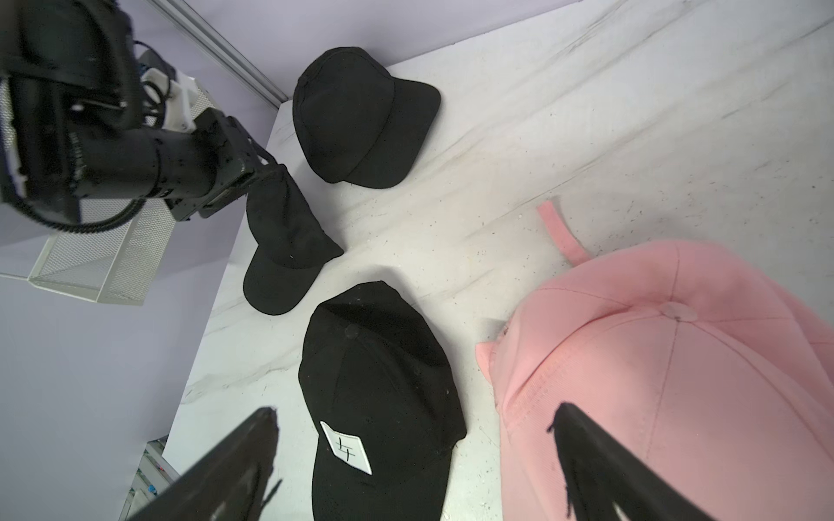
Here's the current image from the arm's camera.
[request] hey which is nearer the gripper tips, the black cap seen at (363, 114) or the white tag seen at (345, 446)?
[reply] The white tag
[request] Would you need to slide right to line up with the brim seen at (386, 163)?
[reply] No
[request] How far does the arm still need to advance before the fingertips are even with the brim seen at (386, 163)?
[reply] 0.385 meters
